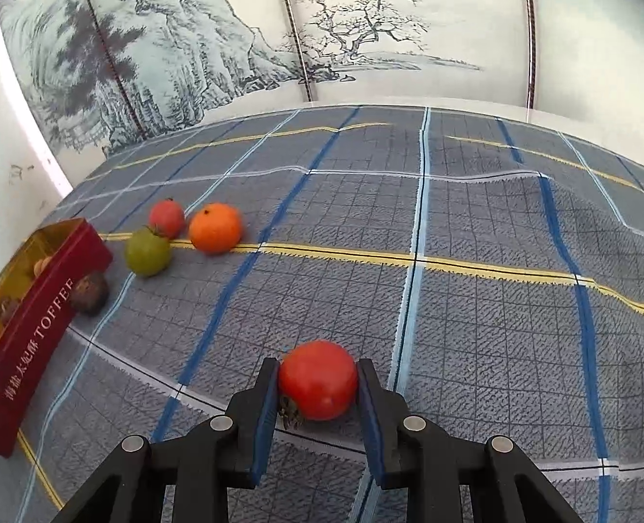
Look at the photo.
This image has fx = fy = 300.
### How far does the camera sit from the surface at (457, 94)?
50.8 cm

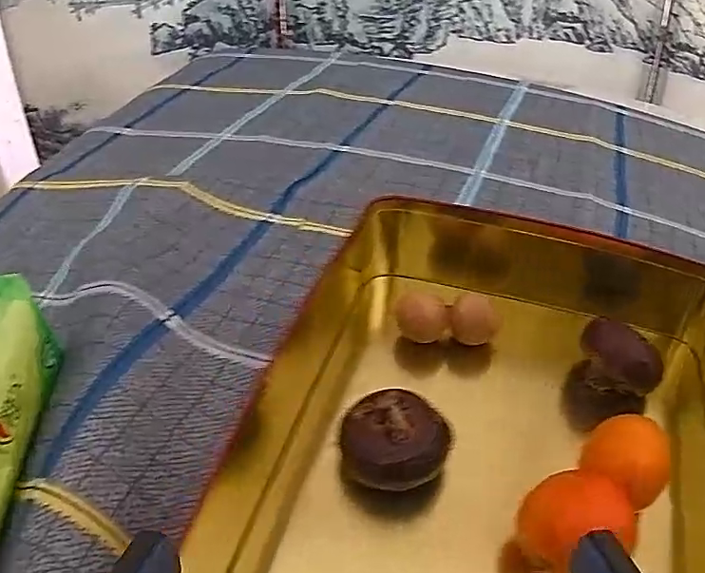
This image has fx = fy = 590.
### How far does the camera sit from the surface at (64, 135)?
91.4 cm

